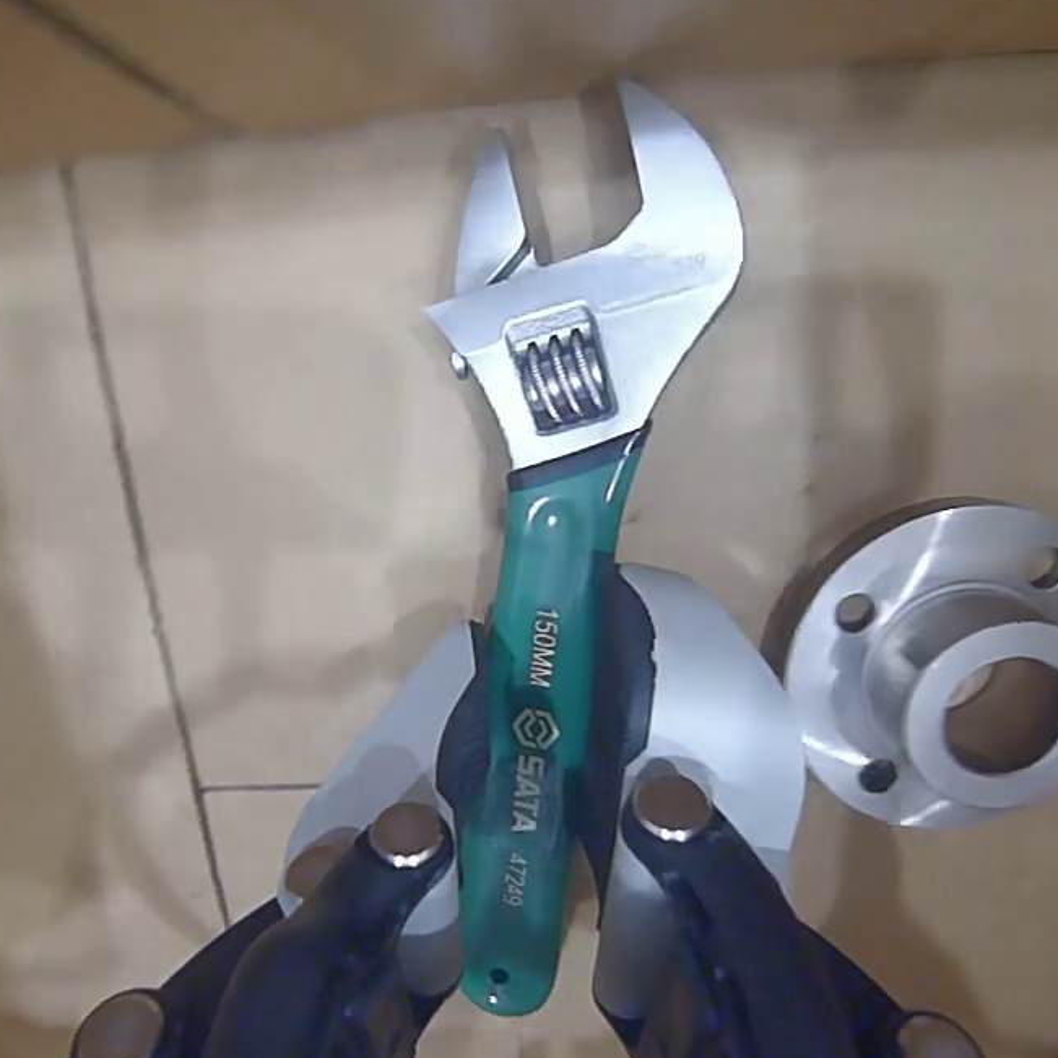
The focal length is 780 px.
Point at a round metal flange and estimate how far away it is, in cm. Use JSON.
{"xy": [917, 616], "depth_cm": 11.5}
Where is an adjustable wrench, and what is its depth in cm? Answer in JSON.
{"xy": [579, 325], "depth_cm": 10.9}
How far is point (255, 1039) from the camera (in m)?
0.066
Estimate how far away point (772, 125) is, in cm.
10.7
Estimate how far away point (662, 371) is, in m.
0.110
